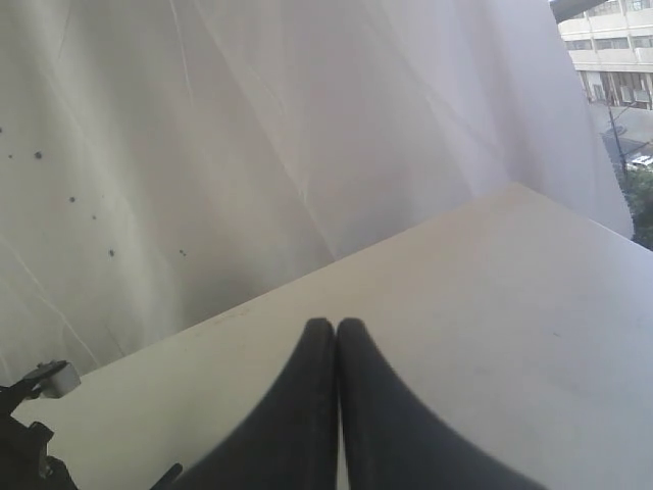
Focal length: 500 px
* **nearer to lens (the spot at pixel (365,150) / the spot at pixel (464,454)):** The spot at pixel (464,454)
* **the spot at pixel (104,29) observed depth:** 72.5 cm
* **the spot at pixel (389,133) camera depth:** 78.7 cm
* **line length the spot at pixel (365,150) to the spot at pixel (389,133):** 4.5 cm
* **3D dist the spot at pixel (117,232) to the spot at pixel (464,454):** 82.4 cm
* **Euclidean distance the spot at pixel (138,192) to the spot at pixel (457,72):** 52.6 cm
* **the spot at pixel (457,72) z-depth:** 76.3 cm
* **the spot at pixel (138,192) z distance from camera:** 79.4 cm
